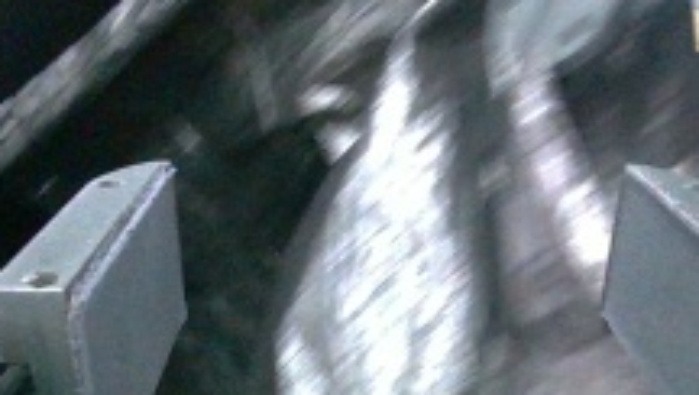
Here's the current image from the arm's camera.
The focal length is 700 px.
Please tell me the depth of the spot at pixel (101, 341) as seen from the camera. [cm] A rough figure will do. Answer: About 8 cm.
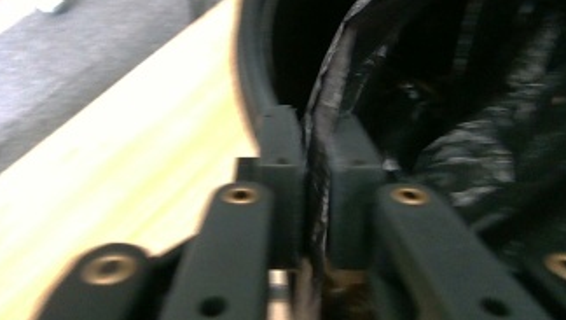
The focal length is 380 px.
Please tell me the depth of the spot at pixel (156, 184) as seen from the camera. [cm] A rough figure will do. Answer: About 41 cm.
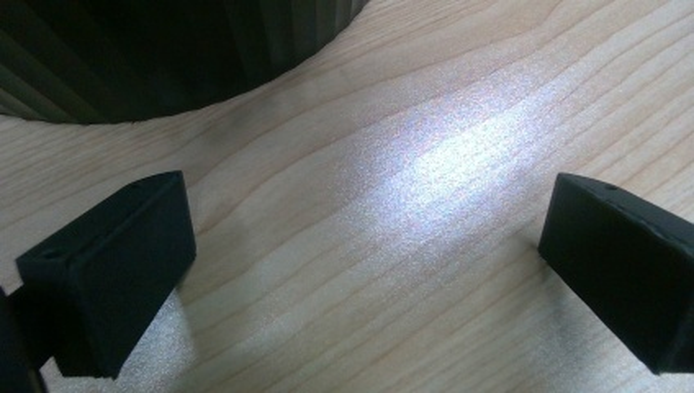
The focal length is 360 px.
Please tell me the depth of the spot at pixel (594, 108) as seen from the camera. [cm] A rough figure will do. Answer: About 12 cm.
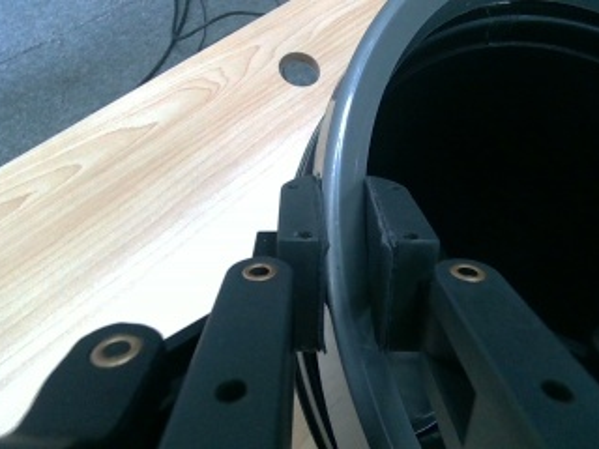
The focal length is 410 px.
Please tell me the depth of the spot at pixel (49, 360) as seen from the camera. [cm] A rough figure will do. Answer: About 34 cm.
